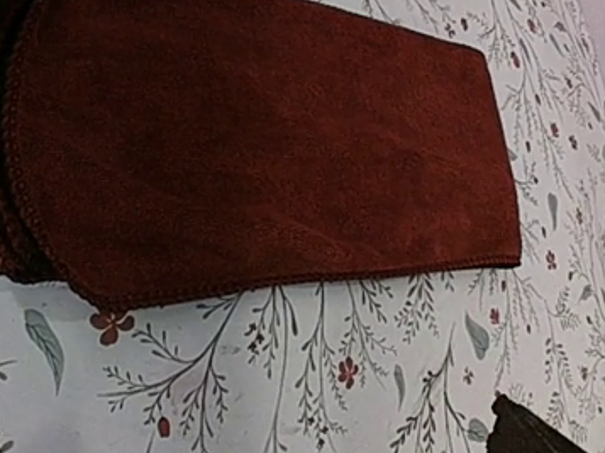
If I flick the rust-red towel seen at (173, 136) sideways toward whichever left-or-right border of the image is farthest, does it go left or right? Answer: right
To tow the rust-red towel seen at (173, 136) further from the centre of the photo, which side of it should the rope be tied to, left or right? Answer: left
